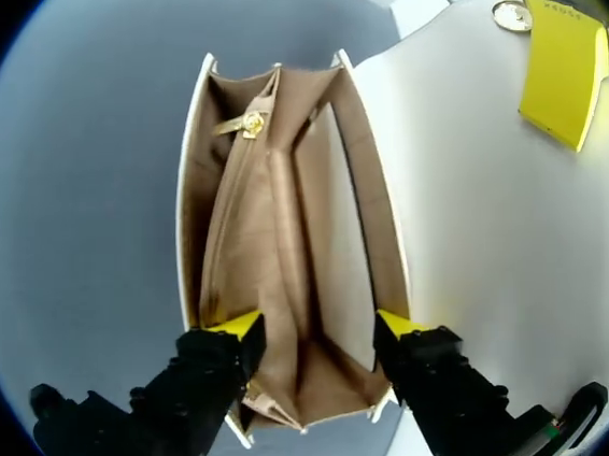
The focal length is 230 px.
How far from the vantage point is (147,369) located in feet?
0.454

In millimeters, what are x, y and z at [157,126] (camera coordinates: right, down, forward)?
(-130, -88, 156)

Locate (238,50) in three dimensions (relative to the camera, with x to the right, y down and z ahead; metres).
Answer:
(-0.077, -0.196, 0.189)

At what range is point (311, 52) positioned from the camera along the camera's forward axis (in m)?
0.233

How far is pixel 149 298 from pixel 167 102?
170 mm

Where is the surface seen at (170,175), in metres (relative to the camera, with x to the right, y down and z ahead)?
(-0.111, -0.043, 0.163)

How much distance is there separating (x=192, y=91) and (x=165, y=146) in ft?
0.199

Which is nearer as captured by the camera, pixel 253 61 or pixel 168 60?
pixel 168 60

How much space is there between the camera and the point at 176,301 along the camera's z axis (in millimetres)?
161

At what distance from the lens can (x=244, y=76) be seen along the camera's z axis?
0.634 ft

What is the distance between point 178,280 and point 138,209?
0.067 meters

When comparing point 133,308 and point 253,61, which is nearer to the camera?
point 133,308

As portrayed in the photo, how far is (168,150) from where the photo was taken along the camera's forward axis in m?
0.162

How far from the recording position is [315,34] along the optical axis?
0.238 meters

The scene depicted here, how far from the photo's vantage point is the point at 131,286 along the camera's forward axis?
0.469 ft

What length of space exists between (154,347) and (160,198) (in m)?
0.127

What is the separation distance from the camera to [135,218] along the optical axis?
14.8cm

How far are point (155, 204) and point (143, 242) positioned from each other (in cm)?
3.2

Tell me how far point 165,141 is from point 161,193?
1.79 inches

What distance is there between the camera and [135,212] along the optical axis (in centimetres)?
14.8
